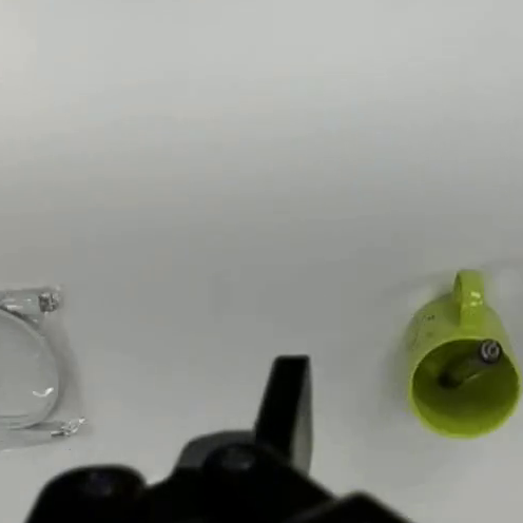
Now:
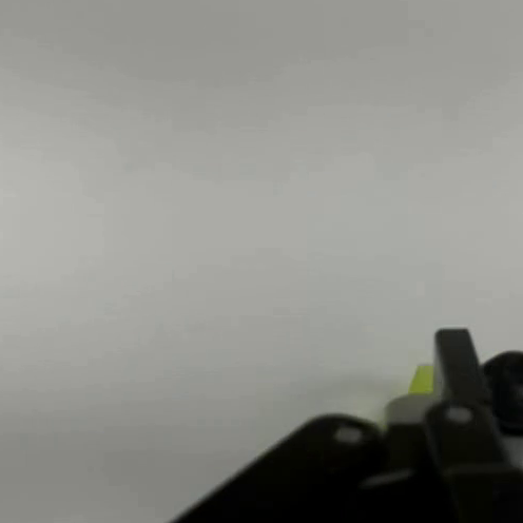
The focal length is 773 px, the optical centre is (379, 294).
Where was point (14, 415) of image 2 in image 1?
[222, 341]
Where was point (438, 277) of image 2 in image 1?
[456, 211]
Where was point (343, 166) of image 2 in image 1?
[387, 157]
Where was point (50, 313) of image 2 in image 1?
[228, 279]
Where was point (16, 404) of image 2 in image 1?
[222, 334]
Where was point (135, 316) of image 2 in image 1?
[281, 270]
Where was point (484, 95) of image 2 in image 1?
[464, 98]
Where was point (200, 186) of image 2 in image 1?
[302, 186]
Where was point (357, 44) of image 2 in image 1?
[381, 82]
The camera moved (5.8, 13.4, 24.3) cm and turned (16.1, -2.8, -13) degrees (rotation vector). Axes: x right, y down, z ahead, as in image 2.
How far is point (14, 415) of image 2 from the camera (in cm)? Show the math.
Same point in image 1: (222, 341)
Lens distortion: small
Corrected for the turn = (222, 341) rotated by (-16.1, 2.8, 13) degrees = (222, 530)
Shift in x = 222 - 14 = 208 px
Pixels from centre = 222 - 379 = -157 px
Depth = (focal length · move right - pixels from centre · move ahead) / shift = (773 · 5.8 - (-157) · 24.3) / 208 = (4483.4 - (-3815.1)) / 208 = 8298.5 / 208 = 39.9 cm
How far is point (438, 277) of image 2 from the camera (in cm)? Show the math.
Same point in image 1: (456, 211)
Lens distortion: small
Corrected for the turn = (456, 211) rotated by (-16.1, 2.8, 13) degrees = (488, 453)
Shift in y = 453 - 277 = 176 px
Pixels from centre = 453 - 294 = 159 px
Depth = (focal length · move down - pixels from centre · move ahead) / shift = (773 · 13.4 - 159 · 24.3) / 176 = (10358.2 - 3863.7) / 176 = 6494.5 / 176 = 36.9 cm
